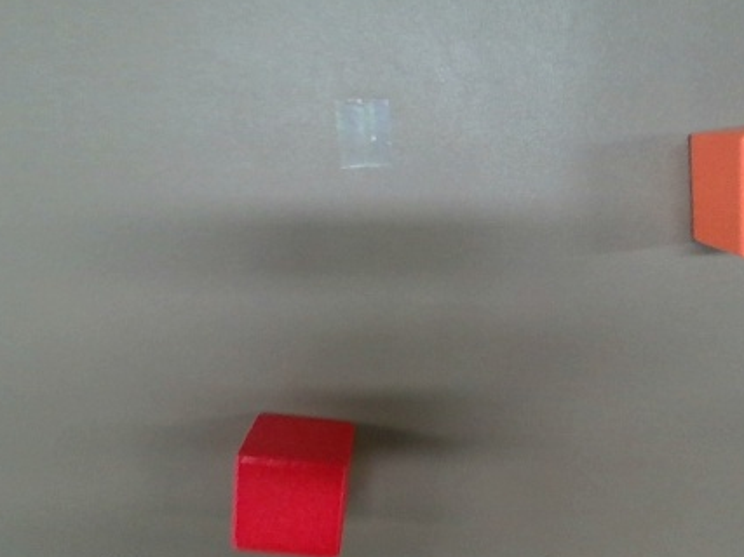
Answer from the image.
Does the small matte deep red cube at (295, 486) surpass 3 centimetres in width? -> yes
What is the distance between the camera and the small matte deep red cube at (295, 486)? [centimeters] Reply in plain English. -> I'd say 29.7 centimetres.
